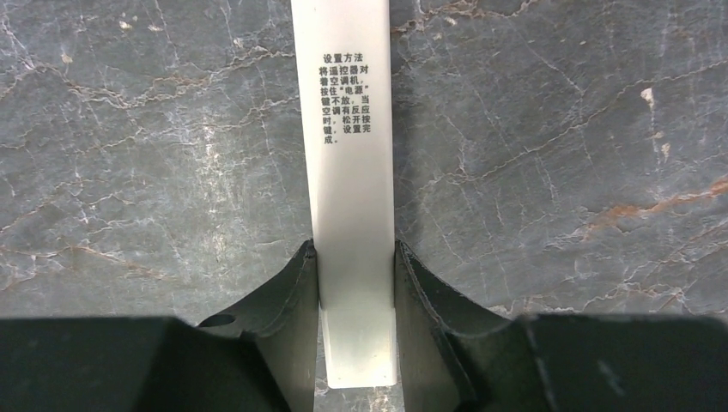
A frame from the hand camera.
[INFO] fingertips → the white strip at (340, 26): 8.1 cm
